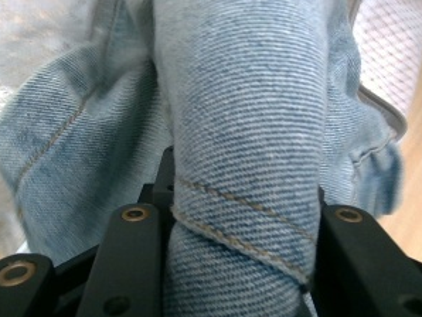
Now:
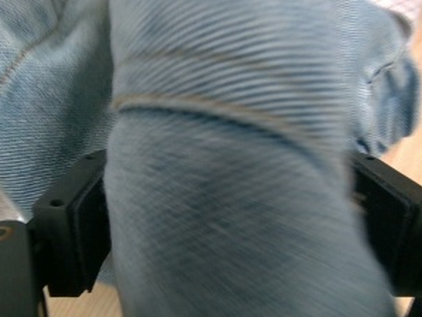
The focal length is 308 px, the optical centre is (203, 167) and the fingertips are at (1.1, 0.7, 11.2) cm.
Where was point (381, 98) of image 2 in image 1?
[365, 176]
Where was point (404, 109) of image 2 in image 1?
[386, 189]
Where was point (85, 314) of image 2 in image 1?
out of view
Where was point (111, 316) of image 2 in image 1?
out of view
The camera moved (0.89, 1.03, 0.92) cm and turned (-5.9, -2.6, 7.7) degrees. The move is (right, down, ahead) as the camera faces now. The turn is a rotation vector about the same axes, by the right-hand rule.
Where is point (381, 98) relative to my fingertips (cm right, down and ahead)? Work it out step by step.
In image 1: (365, 176)
Lens distortion: small
Without the rotation = (365, 176) rotated by (5.9, 2.6, -7.7) degrees = (382, 121)
Parallax in y = 121 - 98 = 23 px
Pixels from centre = 121 - 167 = -46 px
Depth = (focal length * move down - pixels from centre * move ahead) / parallax = (308 * 1.03 - (-46) * 0.92) / 23 = (317.24 - (-42.32)) / 23 = 359.56 / 23 = 15.6 cm
Right of the camera = (x - centre x) * depth / focal length = (381 - 203) * 15.6 / 308 = 9.0 cm
Down from the camera = (y - centre y) * depth / focal length = (98 - 167) * 15.6 / 308 = -3.5 cm
From the fingertips = (right, down, depth) - fingertips = (9.0, -3.5, 15.6) - (1.1, 0.7, 11.2) = (7.9, -4.2, 4.4) cm
Between the fingers? no
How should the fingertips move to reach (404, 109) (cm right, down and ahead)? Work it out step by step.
In image 1: (386, 189)
Lens distortion: small
Without the rotation = (386, 189) rotated by (5.9, 2.6, -7.7) degrees = (405, 131)
Parallax in y = 131 - 109 = 22 px
Pixels from centre = 131 - 167 = -36 px
Depth = (focal length * move down - pixels from centre * move ahead) / parallax = (308 * 1.03 - (-36) * 0.92) / 22 = (317.24 - (-33.12)) / 22 = 350.36 / 22 = 15.9 cm
Right of the camera = (x - centre x) * depth / focal length = (404 - 203) * 15.9 / 308 = 10.4 cm
Down from the camera = (y - centre y) * depth / focal length = (109 - 167) * 15.9 / 308 = -3.0 cm
From the fingertips = (right, down, depth) - fingertips = (10.4, -3.0, 15.9) - (1.1, 0.7, 11.2) = (9.3, -3.7, 4.7) cm
Between the fingers? no
